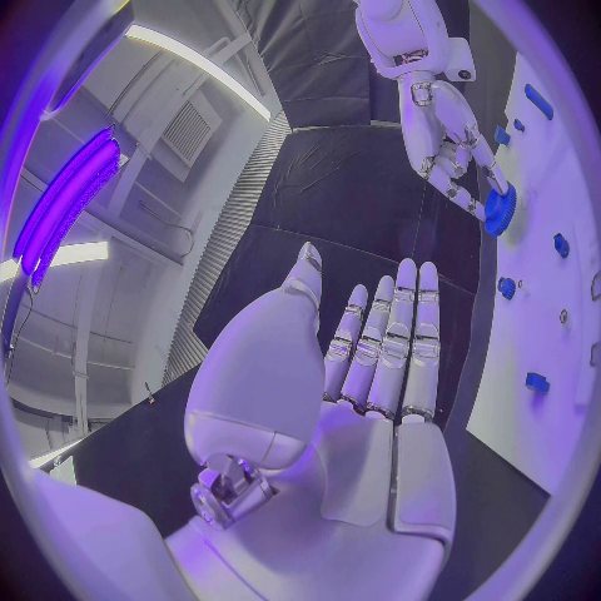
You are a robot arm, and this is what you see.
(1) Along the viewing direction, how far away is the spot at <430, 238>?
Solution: 24.3 inches.
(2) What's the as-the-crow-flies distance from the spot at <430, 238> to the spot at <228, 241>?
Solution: 52.0 inches.
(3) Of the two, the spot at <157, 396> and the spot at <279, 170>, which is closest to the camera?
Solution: The spot at <157, 396>.
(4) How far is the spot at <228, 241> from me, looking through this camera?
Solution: 48.5 inches.
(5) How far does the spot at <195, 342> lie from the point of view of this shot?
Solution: 44.9 inches.
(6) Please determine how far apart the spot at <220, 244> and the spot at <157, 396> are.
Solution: 39.5 inches.
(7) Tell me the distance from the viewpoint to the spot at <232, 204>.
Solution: 52.6 inches.
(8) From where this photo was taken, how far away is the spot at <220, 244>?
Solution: 49.9 inches.
